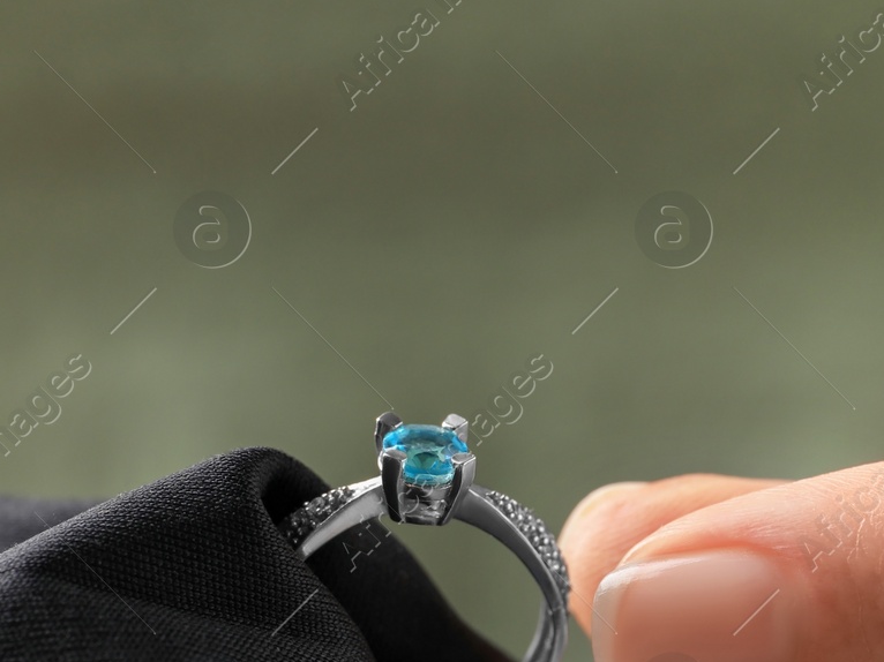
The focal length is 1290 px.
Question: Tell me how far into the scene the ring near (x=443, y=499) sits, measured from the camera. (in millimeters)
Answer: 75 mm

